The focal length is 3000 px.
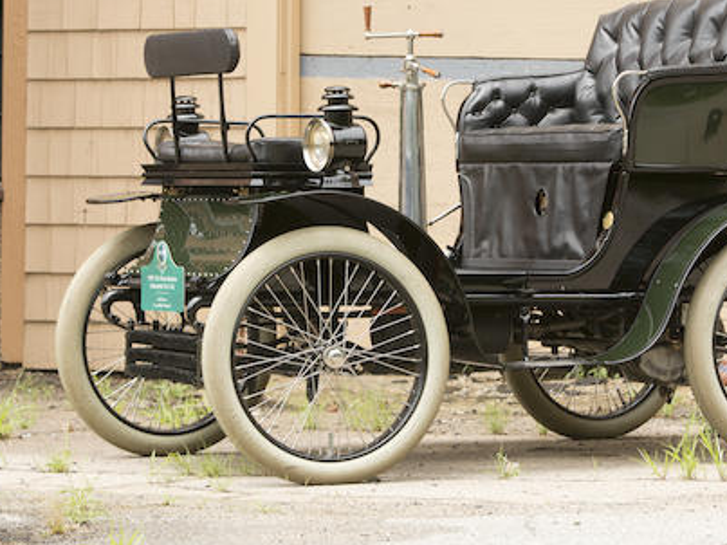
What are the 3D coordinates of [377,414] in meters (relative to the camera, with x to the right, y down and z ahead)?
(0.06, 0.60, 12.64)

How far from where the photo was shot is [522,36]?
613 inches

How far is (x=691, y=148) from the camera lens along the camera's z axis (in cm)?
1099

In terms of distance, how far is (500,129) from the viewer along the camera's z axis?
37.8ft

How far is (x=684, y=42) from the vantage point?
1158cm

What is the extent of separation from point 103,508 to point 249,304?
130 centimetres

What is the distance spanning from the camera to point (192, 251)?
420 inches

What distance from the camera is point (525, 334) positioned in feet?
36.6

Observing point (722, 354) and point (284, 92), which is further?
point (284, 92)

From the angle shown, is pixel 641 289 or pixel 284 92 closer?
pixel 641 289

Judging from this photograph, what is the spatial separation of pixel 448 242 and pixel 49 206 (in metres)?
2.32

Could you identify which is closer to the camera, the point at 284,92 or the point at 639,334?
the point at 639,334

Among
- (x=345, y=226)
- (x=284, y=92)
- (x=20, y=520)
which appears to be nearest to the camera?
(x=20, y=520)

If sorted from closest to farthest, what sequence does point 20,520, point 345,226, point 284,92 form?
point 20,520 < point 345,226 < point 284,92

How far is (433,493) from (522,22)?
597 cm

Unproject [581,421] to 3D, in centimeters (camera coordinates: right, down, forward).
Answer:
(91, 62, 1249)

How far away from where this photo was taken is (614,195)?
11156 millimetres

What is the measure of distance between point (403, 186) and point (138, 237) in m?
1.45

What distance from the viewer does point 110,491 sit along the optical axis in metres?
9.95

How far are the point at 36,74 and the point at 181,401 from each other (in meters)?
3.19

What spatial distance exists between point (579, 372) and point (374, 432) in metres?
1.01

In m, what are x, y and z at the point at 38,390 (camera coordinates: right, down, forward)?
(-1.67, 0.61, 15.43)

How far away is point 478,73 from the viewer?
15531 mm
